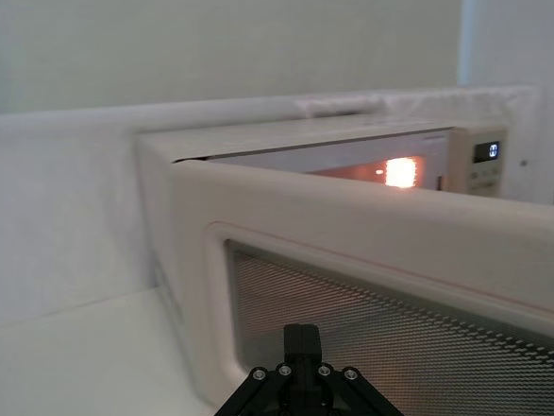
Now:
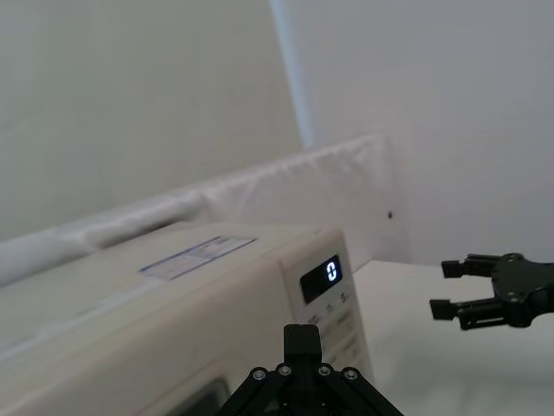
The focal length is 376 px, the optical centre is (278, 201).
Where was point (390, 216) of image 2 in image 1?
[523, 164]
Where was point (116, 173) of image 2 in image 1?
[317, 71]
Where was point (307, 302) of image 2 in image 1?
[474, 161]
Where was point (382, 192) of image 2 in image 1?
[523, 141]
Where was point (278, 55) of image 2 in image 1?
out of view
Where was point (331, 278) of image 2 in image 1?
[491, 155]
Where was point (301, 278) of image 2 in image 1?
[476, 145]
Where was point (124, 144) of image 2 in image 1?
[327, 49]
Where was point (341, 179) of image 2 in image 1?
[488, 118]
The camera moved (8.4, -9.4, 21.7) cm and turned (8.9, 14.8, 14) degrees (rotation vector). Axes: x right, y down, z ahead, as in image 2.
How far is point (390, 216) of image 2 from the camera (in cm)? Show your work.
Match in image 1: (523, 164)
Lens distortion: small
With the camera's turn undone = (523, 164) rotated by (-8.9, -14.8, -14) degrees = (394, 183)
Parallax in y = 183 - 216 = -33 px
Pixels from centre = 183 - 201 = -18 px
Depth = (focal length * move down - pixels from centre * move ahead) / parallax = (376 * (-9.4) - (-18) * 21.7) / (-33) = (-3534.4 - (-390.6)) / (-33) = -3143.8 / (-33) = 95.3 cm
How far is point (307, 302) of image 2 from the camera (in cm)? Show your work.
Match in image 1: (474, 161)
Lens distortion: small
With the camera's turn undone = (474, 161) rotated by (-8.9, -14.8, -14) degrees = (355, 190)
Parallax in y = 190 - 302 = -112 px
Pixels from centre = 190 - 201 = -11 px
Depth = (focal length * move down - pixels from centre * move ahead) / parallax = (376 * (-9.4) - (-11) * 21.7) / (-112) = (-3534.4 - (-238.7)) / (-112) = -3295.7 / (-112) = 29.4 cm
